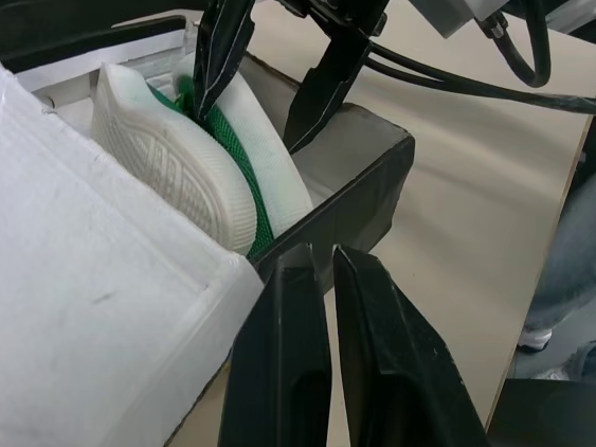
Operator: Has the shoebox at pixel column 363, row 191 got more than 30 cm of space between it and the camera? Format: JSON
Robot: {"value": false}
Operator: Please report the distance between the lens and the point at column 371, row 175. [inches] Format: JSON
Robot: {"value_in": 7.2}
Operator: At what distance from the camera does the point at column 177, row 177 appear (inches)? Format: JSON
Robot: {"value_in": 6.3}
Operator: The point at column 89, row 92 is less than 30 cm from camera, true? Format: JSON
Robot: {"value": true}
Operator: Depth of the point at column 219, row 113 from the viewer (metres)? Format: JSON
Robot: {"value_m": 0.191}
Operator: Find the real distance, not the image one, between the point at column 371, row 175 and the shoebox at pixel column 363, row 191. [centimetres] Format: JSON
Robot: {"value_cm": 0.8}
